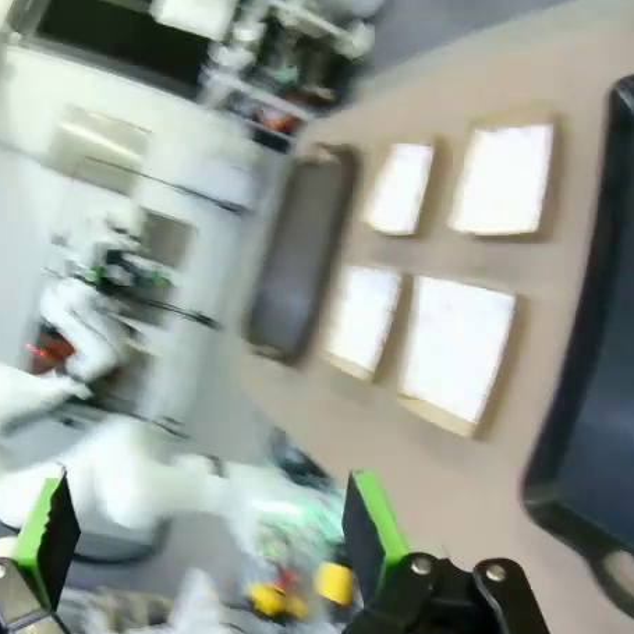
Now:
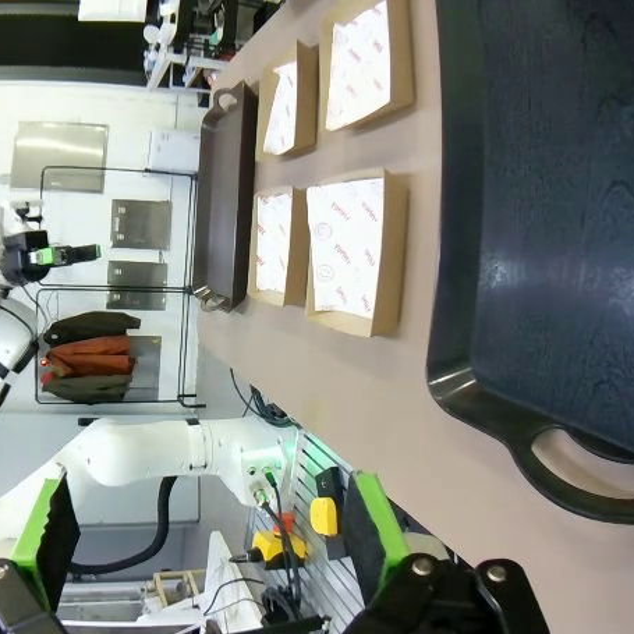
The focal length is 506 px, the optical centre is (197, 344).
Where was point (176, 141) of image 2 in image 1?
[220, 168]
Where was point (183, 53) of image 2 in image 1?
[249, 83]
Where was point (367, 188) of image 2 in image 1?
[490, 299]
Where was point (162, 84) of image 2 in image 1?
[217, 106]
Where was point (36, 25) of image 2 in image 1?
[109, 16]
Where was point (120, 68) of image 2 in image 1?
[174, 77]
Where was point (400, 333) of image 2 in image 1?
[491, 438]
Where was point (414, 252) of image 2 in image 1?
[521, 370]
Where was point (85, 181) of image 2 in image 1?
[118, 182]
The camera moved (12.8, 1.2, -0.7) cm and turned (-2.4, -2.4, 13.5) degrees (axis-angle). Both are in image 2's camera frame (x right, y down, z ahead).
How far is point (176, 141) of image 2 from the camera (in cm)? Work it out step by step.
Match in image 1: (220, 168)
Lens distortion: too large to triangulate
Depth by eye ≈ 415.5 cm
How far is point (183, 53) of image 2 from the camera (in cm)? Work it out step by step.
Match in image 1: (249, 83)
Lens distortion: too large to triangulate
Depth by eye ≈ 280.6 cm
